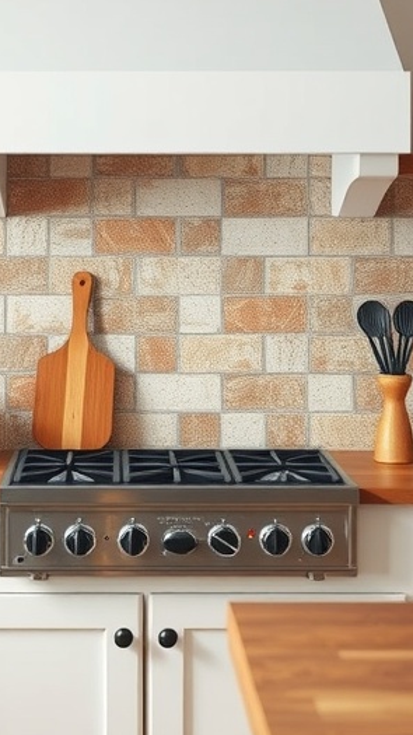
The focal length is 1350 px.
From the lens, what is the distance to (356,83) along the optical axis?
9.46ft

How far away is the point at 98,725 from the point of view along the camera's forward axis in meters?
3.00

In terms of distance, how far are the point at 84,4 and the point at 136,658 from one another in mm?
1441

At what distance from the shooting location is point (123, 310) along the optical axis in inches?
136

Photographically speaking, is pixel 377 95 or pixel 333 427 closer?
pixel 377 95

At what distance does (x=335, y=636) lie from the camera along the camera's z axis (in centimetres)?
176

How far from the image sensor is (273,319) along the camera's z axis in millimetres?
3479

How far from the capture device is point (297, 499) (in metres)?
2.93

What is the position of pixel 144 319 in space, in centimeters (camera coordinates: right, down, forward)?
(-16, -12, 347)

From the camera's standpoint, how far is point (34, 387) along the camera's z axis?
346 cm

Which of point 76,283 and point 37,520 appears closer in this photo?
point 37,520

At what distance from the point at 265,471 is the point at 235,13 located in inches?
41.0

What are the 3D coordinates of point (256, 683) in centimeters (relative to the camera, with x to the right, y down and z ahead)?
(6, 35, 155)

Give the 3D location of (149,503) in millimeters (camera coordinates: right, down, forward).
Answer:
(-124, 290, 2915)

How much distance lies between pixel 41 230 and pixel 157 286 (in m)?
0.33

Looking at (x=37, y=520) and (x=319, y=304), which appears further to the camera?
(x=319, y=304)

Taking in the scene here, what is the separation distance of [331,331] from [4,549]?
1.06 m

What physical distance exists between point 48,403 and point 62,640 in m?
0.67

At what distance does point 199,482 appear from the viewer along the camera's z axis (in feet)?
9.85

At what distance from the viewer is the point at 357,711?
146 centimetres

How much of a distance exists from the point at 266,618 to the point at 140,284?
1724 mm
